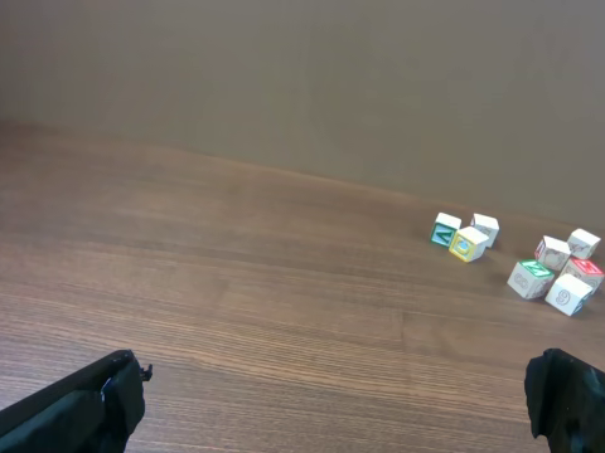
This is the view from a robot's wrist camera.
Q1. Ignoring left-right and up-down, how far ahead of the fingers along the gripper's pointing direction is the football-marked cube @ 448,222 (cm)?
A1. 38.7 centimetres

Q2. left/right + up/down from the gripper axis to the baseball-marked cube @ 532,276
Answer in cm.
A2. right: 20.5 centimetres, down: 16.7 centimetres

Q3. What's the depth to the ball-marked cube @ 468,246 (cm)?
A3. 48.6 centimetres

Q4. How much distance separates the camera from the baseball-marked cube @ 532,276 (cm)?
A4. 43.8 centimetres

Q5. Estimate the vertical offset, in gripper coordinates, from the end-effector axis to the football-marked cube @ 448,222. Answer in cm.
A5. down: 14.4 centimetres

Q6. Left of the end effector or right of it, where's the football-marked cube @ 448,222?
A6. right

